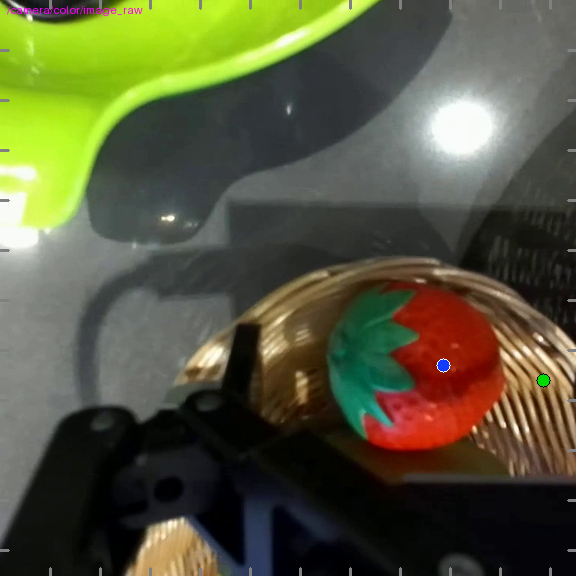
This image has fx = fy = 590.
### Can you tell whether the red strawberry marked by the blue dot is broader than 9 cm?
No

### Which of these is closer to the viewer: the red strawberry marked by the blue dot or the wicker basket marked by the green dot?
The red strawberry

